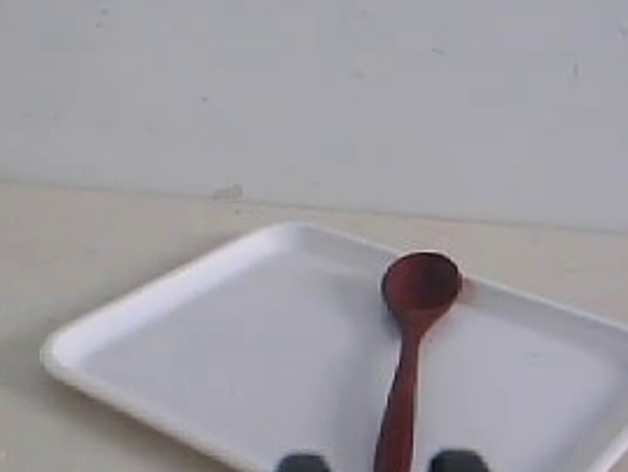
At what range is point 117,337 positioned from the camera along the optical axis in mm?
579

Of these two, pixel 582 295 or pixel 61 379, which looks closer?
pixel 61 379

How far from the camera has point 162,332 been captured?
1.906 feet

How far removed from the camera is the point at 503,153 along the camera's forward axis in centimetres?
67.6

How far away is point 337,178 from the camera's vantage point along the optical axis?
0.709 m

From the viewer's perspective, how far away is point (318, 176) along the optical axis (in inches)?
28.03

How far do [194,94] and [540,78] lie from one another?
209mm

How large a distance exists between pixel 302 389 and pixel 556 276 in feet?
0.587

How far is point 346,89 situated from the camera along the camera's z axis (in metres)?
0.680

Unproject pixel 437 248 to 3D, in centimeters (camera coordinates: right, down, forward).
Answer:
(7.2, 0.8, 66.8)

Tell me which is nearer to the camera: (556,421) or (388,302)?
(556,421)

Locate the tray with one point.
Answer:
(234, 349)

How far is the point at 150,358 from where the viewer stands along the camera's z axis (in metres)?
0.561

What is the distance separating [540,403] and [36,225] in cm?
33.7

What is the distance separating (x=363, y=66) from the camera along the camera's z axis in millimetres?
671

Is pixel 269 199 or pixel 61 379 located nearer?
pixel 61 379

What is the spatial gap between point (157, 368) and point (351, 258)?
14.1 cm

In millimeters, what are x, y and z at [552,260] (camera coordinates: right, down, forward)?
(137, 14, 653)
